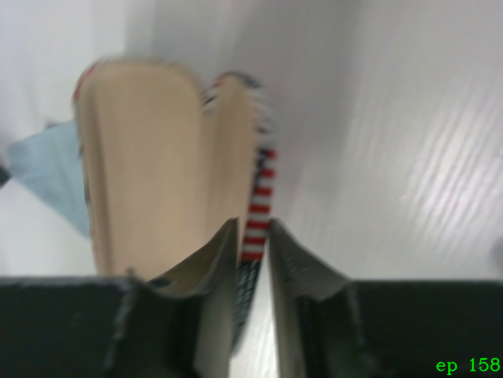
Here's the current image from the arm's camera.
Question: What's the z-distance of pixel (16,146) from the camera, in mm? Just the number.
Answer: 241

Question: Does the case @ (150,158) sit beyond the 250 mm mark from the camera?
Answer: Nope.

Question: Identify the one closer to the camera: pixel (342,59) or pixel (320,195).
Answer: pixel (342,59)

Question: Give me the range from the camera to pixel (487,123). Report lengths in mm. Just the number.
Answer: 131

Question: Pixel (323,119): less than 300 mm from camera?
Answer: Yep.

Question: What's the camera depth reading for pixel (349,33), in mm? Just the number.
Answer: 138

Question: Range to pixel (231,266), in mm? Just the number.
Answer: 105

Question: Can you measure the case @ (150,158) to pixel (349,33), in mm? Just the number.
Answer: 123

